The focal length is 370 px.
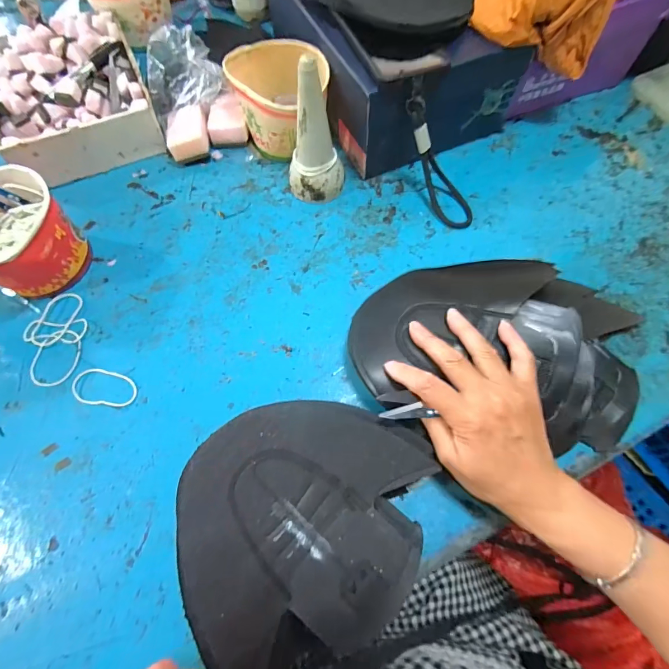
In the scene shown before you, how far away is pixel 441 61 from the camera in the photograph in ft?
1.253

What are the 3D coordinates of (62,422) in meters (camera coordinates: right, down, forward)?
(-0.261, 0.084, 0.359)

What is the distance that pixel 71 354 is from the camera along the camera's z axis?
390 mm

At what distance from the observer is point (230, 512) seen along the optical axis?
281 millimetres

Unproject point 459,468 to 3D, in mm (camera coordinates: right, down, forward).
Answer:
(93, 100, 279)

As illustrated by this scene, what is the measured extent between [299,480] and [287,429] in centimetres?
4.1

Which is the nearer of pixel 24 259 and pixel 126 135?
pixel 24 259

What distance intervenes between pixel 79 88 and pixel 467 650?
2.544 feet

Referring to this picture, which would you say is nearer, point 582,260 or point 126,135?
point 582,260

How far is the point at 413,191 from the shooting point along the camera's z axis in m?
0.472

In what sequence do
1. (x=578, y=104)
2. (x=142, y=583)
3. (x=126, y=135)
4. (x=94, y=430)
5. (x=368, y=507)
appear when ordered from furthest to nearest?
(x=578, y=104) → (x=126, y=135) → (x=94, y=430) → (x=142, y=583) → (x=368, y=507)

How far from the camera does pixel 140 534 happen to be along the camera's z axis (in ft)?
1.050

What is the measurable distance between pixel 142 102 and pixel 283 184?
0.206m

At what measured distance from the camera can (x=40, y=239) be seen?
364mm

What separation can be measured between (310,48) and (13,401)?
503 millimetres

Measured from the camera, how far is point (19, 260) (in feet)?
1.174

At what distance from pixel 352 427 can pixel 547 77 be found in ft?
1.692

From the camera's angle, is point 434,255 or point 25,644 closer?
point 25,644

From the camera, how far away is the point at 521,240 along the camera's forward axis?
0.435 metres

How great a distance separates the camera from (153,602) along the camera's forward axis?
0.983 ft

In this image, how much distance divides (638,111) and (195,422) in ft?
2.299

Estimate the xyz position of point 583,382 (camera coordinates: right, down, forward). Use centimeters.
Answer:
(21.3, 4.1, 32.0)

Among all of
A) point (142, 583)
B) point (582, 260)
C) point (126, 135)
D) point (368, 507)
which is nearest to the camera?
point (368, 507)
